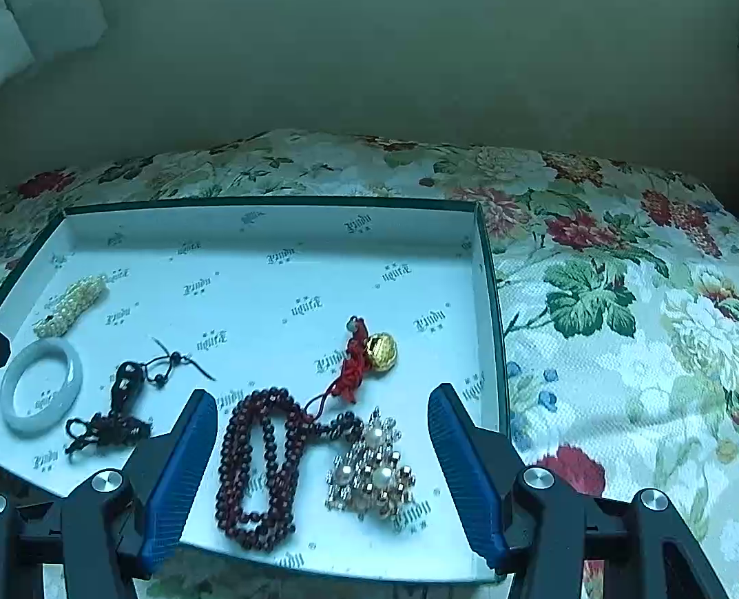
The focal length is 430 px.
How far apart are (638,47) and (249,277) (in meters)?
0.491

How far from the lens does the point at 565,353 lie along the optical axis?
0.222 m

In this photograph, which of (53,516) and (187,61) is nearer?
(53,516)

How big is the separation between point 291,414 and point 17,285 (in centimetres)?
24.1

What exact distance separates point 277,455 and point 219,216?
173 mm

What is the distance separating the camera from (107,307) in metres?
0.252

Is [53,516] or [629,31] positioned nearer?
[53,516]

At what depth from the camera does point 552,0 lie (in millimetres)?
334

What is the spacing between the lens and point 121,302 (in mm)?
254

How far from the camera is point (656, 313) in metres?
0.236

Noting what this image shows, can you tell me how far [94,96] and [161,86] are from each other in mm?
100

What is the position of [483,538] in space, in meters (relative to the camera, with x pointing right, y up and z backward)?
(0.023, -0.045, -0.069)

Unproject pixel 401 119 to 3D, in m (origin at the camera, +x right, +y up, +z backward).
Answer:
(0.040, 0.205, -0.451)

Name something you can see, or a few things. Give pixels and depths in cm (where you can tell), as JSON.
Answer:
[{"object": "gold charm", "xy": [370, 357], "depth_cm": 21.4}, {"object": "shallow white tray", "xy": [249, 223], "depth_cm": 28.0}, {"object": "cord", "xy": [122, 401]}, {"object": "dark red bead string", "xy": [259, 467]}, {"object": "pearl strand", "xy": [74, 305]}, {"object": "crystal pearl brooch", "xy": [373, 474], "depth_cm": 16.5}]

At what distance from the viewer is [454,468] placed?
0.299ft

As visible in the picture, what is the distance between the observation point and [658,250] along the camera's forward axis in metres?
0.288

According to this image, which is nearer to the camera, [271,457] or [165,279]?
[271,457]

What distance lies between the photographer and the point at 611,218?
331 mm
